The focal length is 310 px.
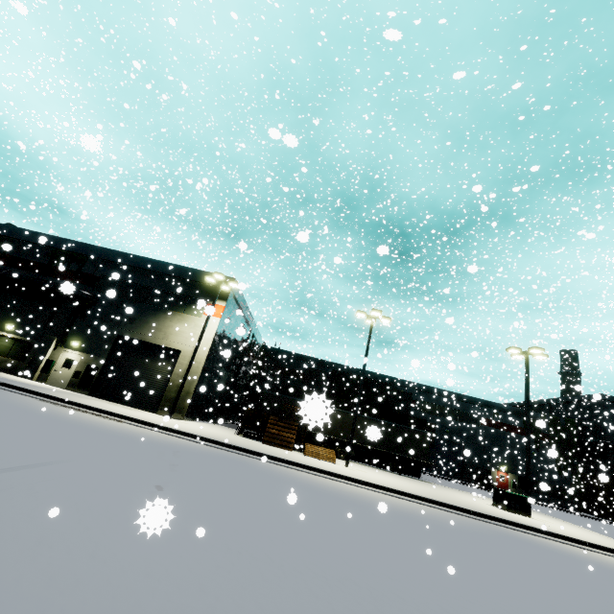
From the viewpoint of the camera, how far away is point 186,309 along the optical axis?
23.7 meters

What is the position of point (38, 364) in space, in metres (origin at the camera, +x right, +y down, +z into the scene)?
(-18.96, 4.04, 21.70)

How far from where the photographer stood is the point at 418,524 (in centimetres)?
940

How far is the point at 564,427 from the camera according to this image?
137 ft

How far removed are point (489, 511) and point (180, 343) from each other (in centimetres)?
2102

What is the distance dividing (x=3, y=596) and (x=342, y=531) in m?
5.79

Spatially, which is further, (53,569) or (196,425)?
(196,425)

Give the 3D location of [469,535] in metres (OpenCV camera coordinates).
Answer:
(5.12, 7.20, 9.66)

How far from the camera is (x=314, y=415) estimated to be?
5.06ft

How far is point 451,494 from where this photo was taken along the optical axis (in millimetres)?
18391

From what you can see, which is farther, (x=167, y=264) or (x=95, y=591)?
(x=167, y=264)

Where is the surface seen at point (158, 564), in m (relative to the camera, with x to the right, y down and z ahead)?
(-1.74, 3.02, 3.60)

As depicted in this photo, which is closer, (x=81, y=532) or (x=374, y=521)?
(x=81, y=532)

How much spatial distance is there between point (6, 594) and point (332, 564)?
4.06 meters

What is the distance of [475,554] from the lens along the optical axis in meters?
7.63

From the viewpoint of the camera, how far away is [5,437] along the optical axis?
7.04m

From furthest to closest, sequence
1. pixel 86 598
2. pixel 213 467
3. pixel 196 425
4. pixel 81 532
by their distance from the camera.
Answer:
pixel 196 425 → pixel 213 467 → pixel 81 532 → pixel 86 598

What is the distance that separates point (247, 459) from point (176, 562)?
33.3 ft

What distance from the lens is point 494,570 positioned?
267 inches

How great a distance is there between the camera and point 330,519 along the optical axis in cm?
737

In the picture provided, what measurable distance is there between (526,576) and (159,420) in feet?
52.9

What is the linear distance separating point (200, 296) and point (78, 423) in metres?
13.8

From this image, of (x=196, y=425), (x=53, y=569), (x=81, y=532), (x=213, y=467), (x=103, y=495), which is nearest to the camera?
(x=53, y=569)
